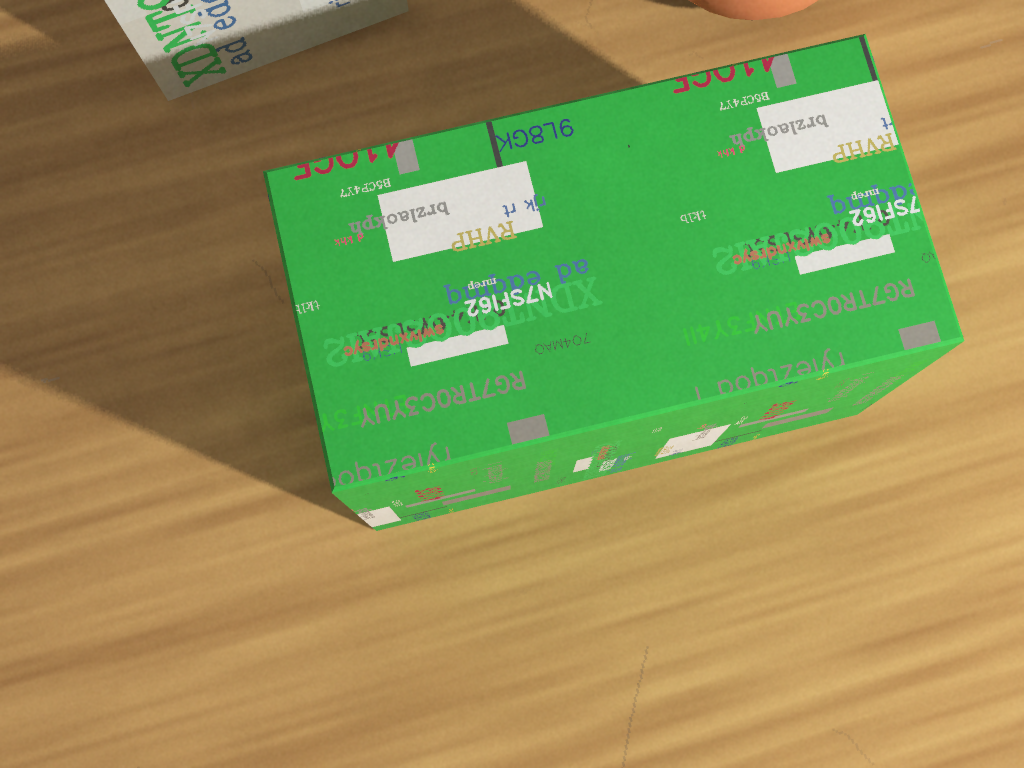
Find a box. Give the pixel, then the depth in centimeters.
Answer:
(608, 282), 23.8 centimeters

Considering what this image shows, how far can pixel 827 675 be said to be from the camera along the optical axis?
0.299 m

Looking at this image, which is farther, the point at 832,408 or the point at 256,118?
the point at 256,118

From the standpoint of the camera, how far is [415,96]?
32.9cm

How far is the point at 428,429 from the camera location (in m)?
0.233

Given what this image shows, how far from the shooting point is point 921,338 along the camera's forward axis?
0.236 m

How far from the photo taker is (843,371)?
23.7 cm

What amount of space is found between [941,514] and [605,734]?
95 mm

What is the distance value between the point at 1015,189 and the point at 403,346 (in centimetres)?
17.6

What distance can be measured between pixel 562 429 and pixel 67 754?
0.150 metres

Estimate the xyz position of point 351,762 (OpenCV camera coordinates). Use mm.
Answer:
(-37, 87, 296)

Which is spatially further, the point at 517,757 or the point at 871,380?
the point at 517,757

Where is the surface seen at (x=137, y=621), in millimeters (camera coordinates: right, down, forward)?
(-88, 56, 302)

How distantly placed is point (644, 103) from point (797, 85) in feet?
0.097

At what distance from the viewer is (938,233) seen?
1.053 feet

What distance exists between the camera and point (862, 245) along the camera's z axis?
240 millimetres

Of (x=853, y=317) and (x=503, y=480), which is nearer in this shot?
(x=853, y=317)

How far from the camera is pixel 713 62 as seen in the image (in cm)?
33.0
